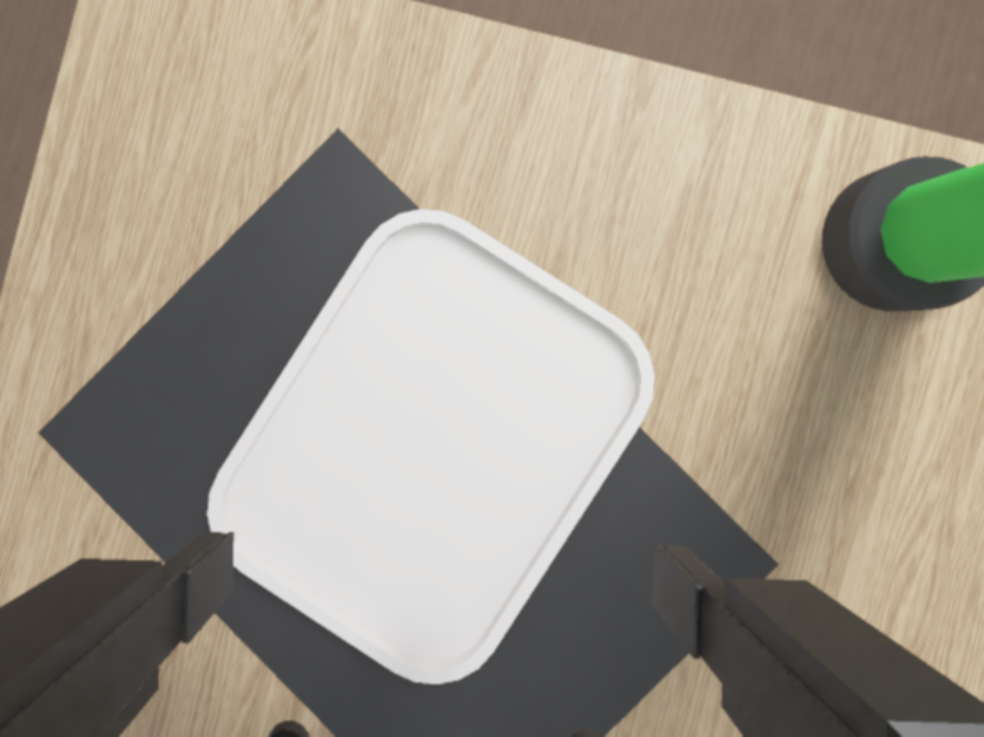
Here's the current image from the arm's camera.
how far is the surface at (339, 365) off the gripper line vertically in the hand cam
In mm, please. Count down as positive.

-41

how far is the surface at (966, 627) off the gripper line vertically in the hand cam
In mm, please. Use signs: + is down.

122

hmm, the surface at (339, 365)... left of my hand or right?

left

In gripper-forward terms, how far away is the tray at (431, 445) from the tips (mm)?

160

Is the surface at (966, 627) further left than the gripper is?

no

